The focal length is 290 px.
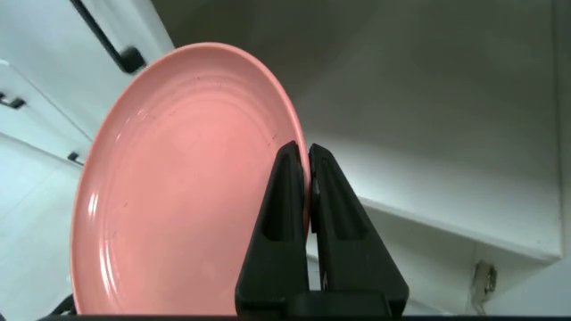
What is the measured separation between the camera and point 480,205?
28.4 centimetres

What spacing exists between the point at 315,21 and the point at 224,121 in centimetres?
42.6

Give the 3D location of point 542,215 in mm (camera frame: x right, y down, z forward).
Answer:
(234, 46, 264)

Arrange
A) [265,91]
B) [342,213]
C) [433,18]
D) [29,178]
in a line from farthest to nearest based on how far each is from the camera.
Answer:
[29,178]
[433,18]
[265,91]
[342,213]

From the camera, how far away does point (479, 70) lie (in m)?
0.366

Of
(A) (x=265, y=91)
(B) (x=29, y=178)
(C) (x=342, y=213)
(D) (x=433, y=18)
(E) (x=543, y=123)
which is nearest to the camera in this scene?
(C) (x=342, y=213)

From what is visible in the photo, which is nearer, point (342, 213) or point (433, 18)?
point (342, 213)

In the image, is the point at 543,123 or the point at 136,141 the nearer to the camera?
the point at 136,141

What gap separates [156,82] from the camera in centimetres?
16.7

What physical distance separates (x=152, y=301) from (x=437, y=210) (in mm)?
265

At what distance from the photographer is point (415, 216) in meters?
0.298

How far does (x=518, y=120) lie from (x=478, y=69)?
88mm

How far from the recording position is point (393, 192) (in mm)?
314

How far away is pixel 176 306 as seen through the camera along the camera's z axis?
0.485ft

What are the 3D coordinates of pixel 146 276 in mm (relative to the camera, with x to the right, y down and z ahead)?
(-78, 63, 162)

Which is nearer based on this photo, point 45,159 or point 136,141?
point 136,141

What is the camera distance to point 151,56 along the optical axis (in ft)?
0.848

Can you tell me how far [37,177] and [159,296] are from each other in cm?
125.1

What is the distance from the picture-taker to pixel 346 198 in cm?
9.2

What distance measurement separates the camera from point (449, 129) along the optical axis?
0.334 metres

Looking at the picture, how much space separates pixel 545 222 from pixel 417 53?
0.261 metres

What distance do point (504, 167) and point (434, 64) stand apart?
16.9 centimetres

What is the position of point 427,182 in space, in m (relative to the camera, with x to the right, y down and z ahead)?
(0.151, 0.019, 0.309)
